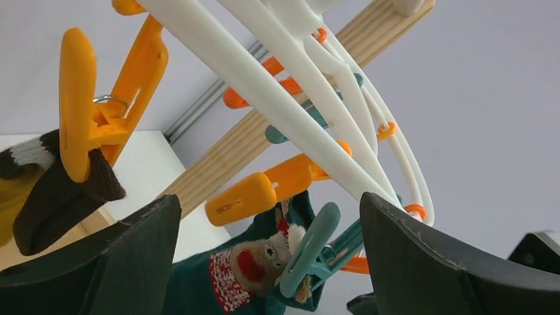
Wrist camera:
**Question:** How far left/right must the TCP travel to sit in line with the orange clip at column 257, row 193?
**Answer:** Left by 0.5 centimetres

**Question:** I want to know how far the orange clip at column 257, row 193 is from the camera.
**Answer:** Approx. 16.7 centimetres

